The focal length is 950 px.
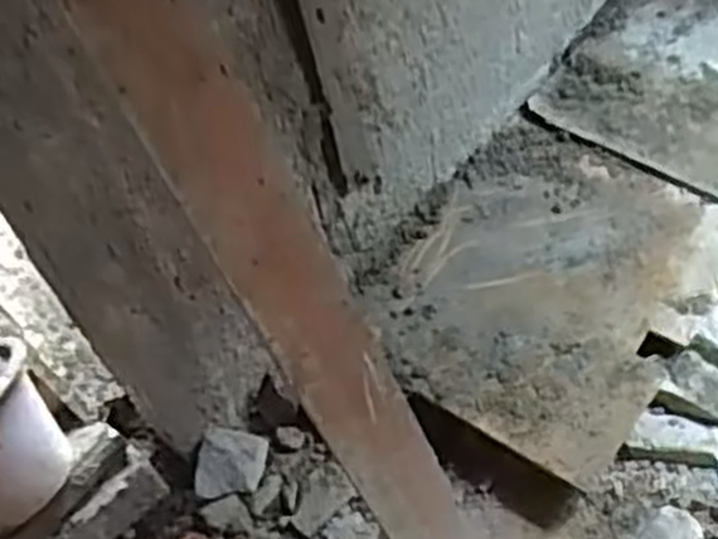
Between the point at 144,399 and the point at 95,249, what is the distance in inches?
14.53

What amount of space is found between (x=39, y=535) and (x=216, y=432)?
0.312 metres

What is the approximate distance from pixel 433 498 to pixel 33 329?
0.765 meters

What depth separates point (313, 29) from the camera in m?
1.426

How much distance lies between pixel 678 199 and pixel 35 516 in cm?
131.2

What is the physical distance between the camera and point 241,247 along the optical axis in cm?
101.8

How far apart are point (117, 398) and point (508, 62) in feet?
3.364

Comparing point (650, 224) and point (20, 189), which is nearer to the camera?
point (20, 189)

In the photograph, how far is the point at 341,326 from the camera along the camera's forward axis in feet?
3.815

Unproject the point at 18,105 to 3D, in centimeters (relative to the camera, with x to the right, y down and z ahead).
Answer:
(-35.7, -17.1, 107.8)

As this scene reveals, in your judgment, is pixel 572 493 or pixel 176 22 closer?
pixel 176 22

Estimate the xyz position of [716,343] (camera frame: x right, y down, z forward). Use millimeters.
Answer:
(652, 133, 1676)

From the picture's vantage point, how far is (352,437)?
1218 millimetres

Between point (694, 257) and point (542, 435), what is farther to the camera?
point (694, 257)

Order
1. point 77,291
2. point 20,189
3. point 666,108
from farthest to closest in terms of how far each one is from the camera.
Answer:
1. point 666,108
2. point 77,291
3. point 20,189

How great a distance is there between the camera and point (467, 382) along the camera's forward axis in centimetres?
163.9

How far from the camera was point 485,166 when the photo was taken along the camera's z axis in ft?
6.569

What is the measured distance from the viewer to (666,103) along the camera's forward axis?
2059 millimetres

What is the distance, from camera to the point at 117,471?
1.585m

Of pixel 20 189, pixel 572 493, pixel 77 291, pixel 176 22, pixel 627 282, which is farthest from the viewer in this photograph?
pixel 627 282

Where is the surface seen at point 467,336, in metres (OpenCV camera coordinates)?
(0.197, 0.122, 1.710)

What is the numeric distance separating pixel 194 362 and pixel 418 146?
2.043 feet

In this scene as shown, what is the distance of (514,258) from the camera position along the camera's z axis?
6.027 ft
